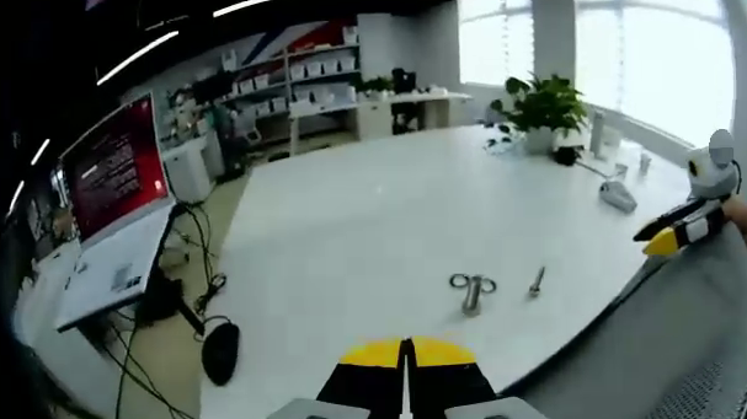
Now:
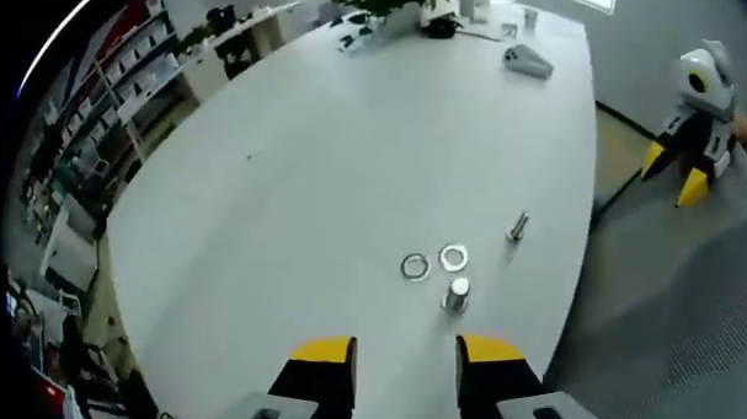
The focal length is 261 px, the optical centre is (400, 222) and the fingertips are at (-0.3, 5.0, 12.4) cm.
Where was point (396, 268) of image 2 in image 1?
[446, 278]
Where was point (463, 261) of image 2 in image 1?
[493, 288]
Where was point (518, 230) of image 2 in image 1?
[538, 282]
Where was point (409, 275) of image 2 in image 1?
[454, 284]
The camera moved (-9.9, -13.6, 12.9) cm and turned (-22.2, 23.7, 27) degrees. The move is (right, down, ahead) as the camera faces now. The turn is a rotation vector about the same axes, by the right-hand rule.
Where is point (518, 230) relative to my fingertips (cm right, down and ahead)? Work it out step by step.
In image 1: (538, 282)
Lens distortion: too large to triangulate
Depth by eye ≈ 28.7 cm
Right of the camera ≈ 14.0 cm
Down from the camera ≈ 1.0 cm
Offset = (right, down, depth) - fingertips = (14.0, 1.0, 28.7) - (-0.3, 5.0, 12.4) = (14.3, -4.0, 16.3) cm
Is that point where the fingertips would close? no
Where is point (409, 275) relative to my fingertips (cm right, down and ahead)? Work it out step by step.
In image 1: (454, 284)
Lens distortion: small
With the camera's turn undone = (454, 284) rotated by (22.2, -23.7, -27) degrees = (345, 178)
Shift in y = 178 - 275 = -97 px
Pixels from centre = 178 - 222 = -44 px
Depth = (focal length × move down - pixels from centre × move ahead) / shift = (261 × (-13.6) - (-44) × 12.9) / (-97) = (-3549.6 - (-567.6)) / (-97) = -2982 / (-97) = 30.7 cm
Right of the camera ≈ 1.0 cm
Down from the camera ≈ 6.4 cm
Offset = (right, down, depth) - fingertips = (1.0, 6.4, 30.7) - (-0.3, 5.0, 12.4) = (1.3, 1.4, 18.3) cm
Is that point where the fingertips would close? no
